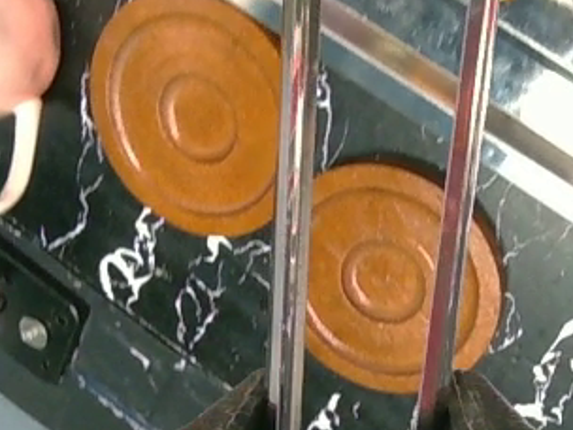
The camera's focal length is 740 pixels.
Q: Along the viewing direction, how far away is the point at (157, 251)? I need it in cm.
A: 39.6 cm.
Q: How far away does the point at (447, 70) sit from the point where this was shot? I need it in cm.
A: 29.0 cm.
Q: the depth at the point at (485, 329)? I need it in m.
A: 0.307 m.
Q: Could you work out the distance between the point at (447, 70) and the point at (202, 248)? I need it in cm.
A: 15.6 cm.
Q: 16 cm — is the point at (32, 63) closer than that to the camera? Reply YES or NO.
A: NO.
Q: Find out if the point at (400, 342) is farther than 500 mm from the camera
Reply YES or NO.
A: NO.
